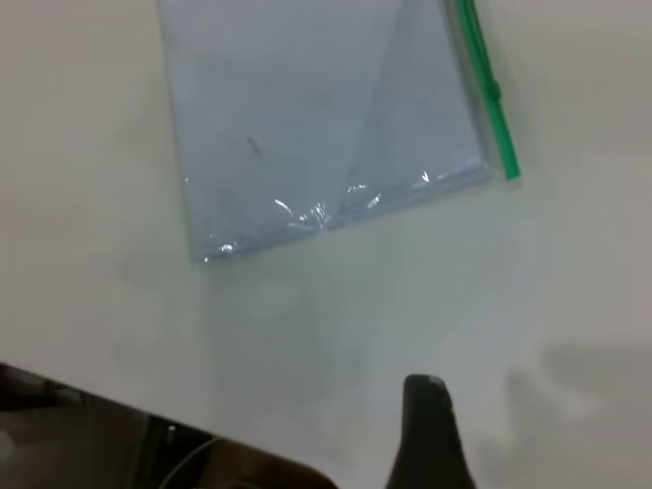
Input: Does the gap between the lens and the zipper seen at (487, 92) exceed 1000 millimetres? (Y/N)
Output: N.
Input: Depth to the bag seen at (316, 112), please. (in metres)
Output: About 0.449 metres.
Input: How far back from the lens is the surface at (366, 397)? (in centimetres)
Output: The depth is 40.3 centimetres.
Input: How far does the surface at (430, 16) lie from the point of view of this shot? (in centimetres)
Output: 43.6 centimetres, roughly.
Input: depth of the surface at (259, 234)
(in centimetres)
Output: About 44.6 centimetres from the camera.
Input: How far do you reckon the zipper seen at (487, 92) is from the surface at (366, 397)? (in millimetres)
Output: Straight line: 216 millimetres.
